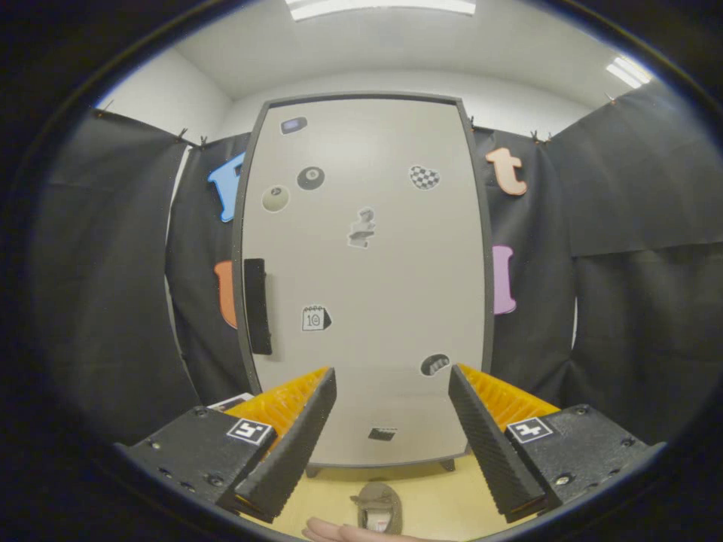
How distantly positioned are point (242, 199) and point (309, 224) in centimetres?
13.7

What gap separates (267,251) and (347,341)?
193 mm

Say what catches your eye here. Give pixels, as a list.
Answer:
- yellow floor [440,497]

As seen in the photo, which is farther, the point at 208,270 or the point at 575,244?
the point at 208,270

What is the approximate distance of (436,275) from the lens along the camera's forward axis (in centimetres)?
34.1

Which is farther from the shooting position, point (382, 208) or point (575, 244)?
point (575, 244)

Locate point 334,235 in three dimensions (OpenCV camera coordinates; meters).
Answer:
(-0.040, -0.059, 0.347)

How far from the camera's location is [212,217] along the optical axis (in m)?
0.949

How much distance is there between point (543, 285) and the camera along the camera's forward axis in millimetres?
864

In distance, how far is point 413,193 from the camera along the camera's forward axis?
347 mm

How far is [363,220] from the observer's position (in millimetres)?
347

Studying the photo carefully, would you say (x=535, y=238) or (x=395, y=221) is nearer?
(x=395, y=221)

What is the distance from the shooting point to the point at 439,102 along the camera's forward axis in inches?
13.81

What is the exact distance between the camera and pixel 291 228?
35.0 centimetres

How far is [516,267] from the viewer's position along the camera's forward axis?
89.9cm

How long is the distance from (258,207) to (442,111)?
0.396 m

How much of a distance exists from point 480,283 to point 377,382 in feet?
0.776

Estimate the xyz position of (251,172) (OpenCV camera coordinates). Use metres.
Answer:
(-0.195, -0.195, 0.356)
